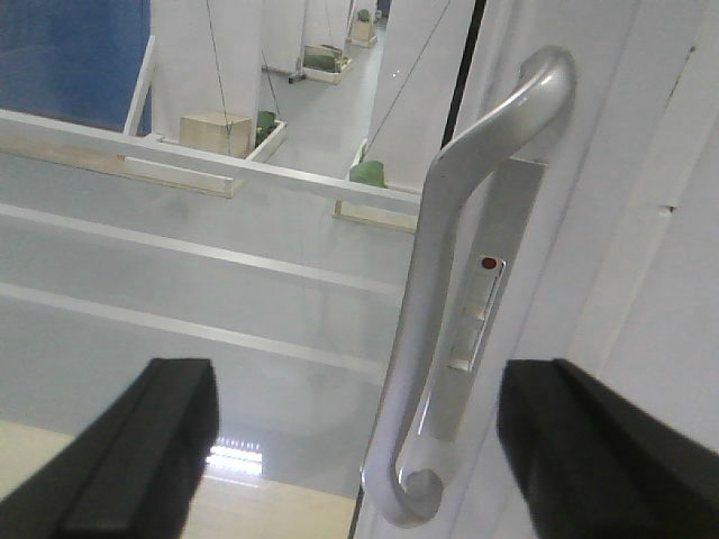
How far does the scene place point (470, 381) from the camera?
1.255ft

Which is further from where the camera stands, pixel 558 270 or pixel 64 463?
pixel 558 270

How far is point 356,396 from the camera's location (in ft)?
1.354

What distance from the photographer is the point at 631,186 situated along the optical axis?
315 mm

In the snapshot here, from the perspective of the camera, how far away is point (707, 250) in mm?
334

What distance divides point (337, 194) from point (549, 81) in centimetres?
16.7

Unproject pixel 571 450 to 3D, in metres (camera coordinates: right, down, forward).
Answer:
(0.033, 0.031, 0.086)

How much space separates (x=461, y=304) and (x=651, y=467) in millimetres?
276

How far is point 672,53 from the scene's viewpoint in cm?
28.0

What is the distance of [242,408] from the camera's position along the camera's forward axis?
42.9 cm

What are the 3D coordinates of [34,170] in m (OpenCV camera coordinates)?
(-0.210, -0.053, 0.367)

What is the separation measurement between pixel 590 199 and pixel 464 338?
0.385 ft

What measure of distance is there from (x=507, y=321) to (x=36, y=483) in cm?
31.8

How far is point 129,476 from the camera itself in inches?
3.09

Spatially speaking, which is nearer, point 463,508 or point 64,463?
point 64,463

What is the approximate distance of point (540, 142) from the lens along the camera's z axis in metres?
0.306

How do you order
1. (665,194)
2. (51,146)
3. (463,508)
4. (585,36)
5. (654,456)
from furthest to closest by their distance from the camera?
(463,508) → (51,146) → (665,194) → (585,36) → (654,456)

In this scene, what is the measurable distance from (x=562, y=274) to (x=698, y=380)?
0.127 m

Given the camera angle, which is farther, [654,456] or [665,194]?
[665,194]

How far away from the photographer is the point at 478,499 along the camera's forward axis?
428 mm

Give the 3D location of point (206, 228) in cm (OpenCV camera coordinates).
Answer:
(-9.7, -1.5, 36.5)

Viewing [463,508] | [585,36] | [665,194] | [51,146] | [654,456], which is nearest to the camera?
[654,456]

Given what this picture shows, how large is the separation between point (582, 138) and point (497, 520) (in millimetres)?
303
